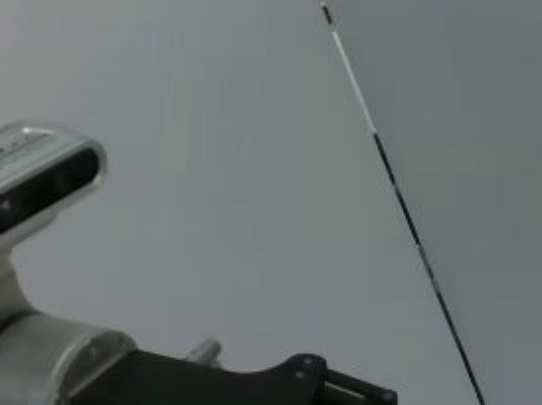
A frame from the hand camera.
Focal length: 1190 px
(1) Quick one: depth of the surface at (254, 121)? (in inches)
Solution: Approximately 40.0 inches.
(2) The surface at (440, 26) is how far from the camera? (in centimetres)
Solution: Depth: 90.5 centimetres.
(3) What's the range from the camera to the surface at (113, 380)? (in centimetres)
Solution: 47.8 centimetres, roughly.
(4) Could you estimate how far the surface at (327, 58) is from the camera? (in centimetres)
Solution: 104.7 centimetres, roughly.
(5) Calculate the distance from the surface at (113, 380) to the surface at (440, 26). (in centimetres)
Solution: About 50.9 centimetres.
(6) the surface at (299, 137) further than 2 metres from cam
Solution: no
